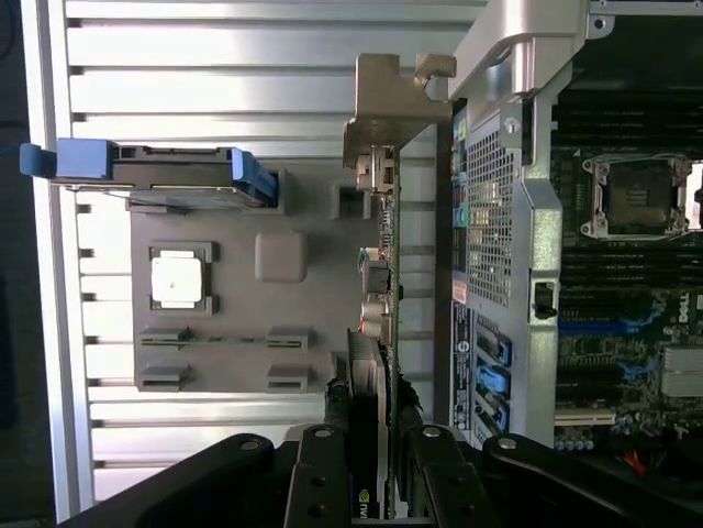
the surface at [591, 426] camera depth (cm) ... 39
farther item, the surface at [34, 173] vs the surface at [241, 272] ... surface at [241, 272]
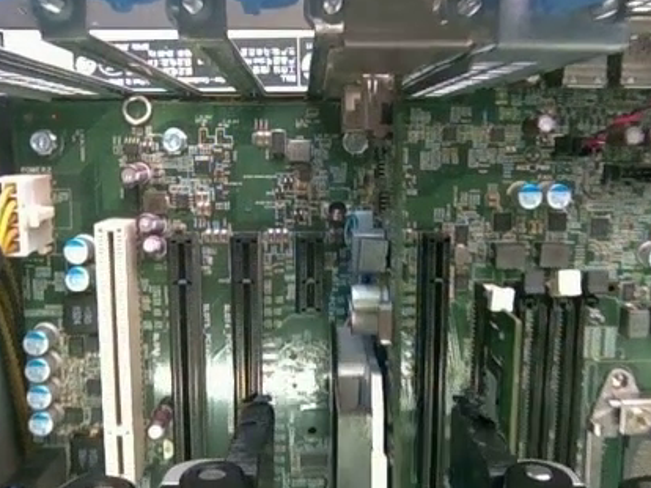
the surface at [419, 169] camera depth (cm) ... 20
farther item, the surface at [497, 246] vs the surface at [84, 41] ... surface at [497, 246]
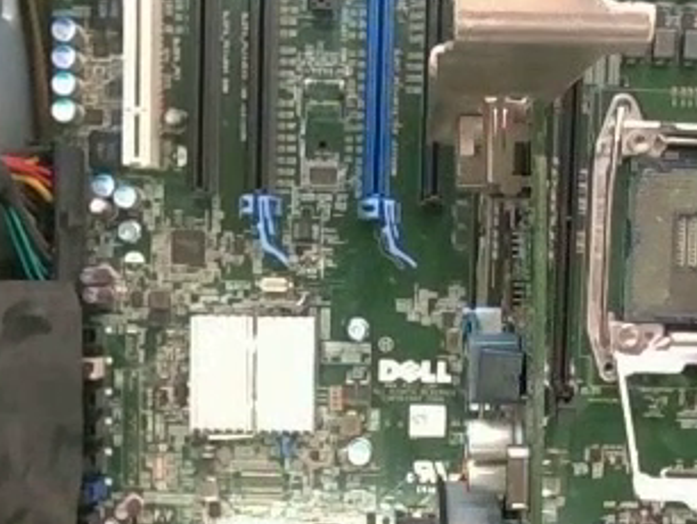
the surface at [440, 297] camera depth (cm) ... 32
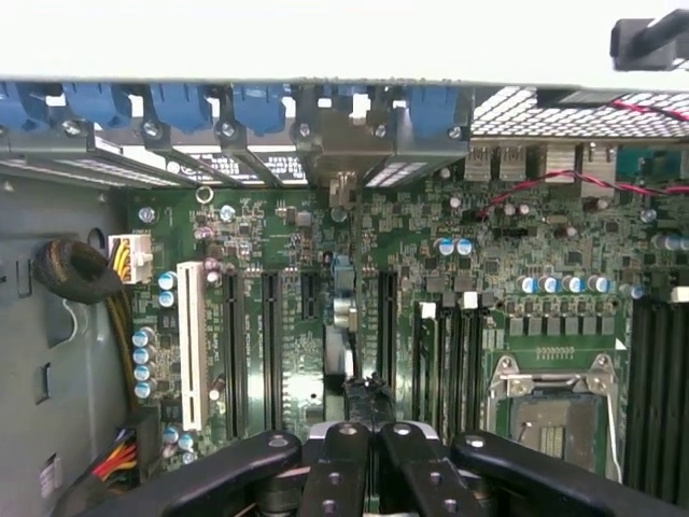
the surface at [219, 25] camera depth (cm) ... 7
